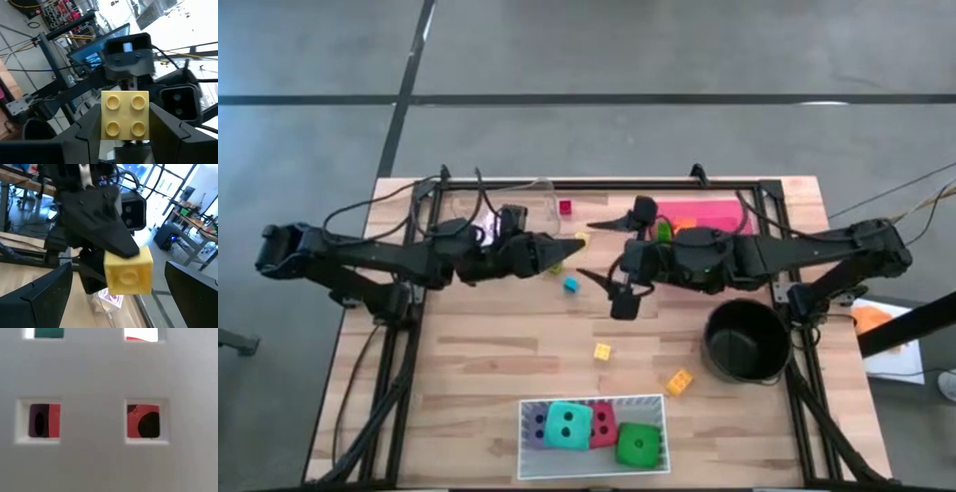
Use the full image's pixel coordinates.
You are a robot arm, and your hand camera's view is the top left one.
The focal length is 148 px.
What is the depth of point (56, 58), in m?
1.030
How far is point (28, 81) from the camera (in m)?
2.548
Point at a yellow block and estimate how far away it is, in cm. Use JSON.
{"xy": [125, 114], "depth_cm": 9.6}
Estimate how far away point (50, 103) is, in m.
0.549
